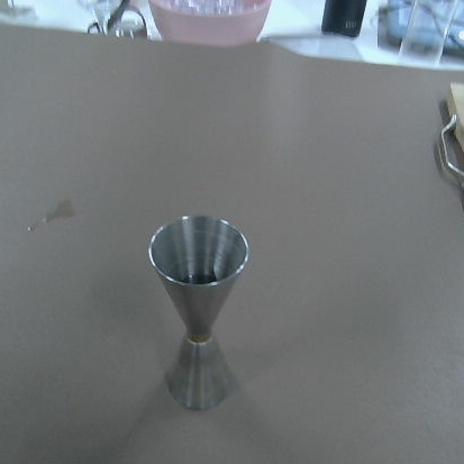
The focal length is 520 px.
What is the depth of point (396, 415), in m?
0.314
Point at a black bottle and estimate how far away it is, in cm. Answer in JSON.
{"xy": [349, 25], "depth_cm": 89.6}
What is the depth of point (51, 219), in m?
0.438
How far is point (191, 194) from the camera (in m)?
0.479
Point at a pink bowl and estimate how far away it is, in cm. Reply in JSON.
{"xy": [179, 25], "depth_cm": 87.2}
